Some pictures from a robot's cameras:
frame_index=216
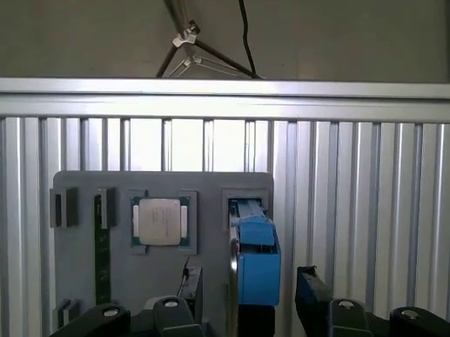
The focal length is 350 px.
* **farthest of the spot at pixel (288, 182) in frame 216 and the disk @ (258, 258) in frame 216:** The spot at pixel (288, 182) in frame 216
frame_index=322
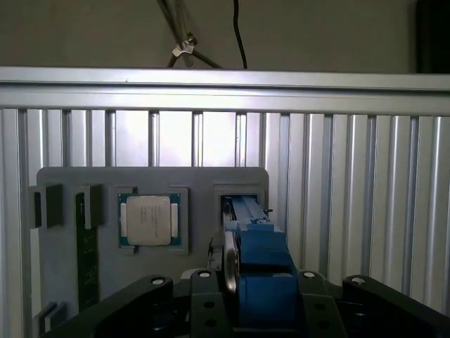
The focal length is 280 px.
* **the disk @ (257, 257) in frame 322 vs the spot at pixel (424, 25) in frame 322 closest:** The disk @ (257, 257) in frame 322
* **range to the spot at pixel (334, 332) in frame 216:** 0.090m
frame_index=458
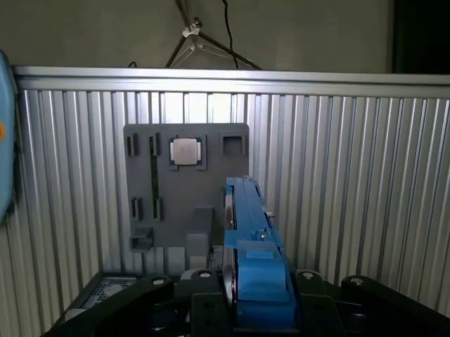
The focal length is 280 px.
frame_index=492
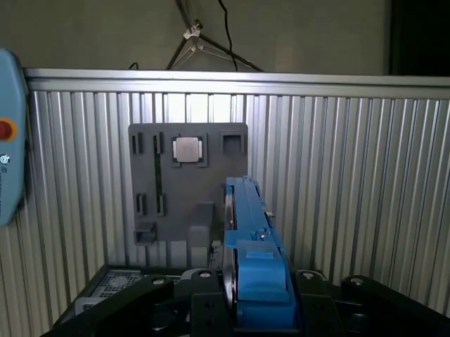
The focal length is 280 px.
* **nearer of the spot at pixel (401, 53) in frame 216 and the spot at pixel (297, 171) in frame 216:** The spot at pixel (297, 171) in frame 216
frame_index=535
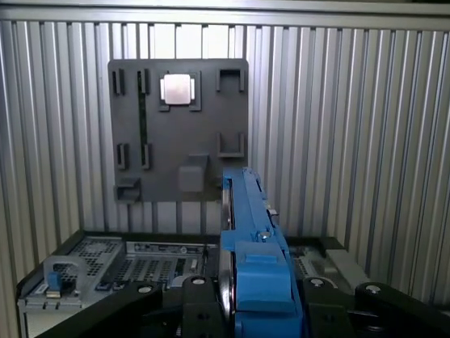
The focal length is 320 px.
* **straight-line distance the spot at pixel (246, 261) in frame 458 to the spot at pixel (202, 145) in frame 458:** 0.355m
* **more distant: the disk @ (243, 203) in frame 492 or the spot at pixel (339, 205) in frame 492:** The spot at pixel (339, 205) in frame 492
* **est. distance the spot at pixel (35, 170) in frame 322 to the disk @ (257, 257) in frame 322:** 0.237m
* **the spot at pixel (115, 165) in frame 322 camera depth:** 0.253m
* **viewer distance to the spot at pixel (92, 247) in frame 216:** 0.293m
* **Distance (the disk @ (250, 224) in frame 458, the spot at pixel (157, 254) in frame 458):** 0.391m
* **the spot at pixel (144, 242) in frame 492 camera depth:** 0.479m
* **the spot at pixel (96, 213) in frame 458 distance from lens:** 0.483m
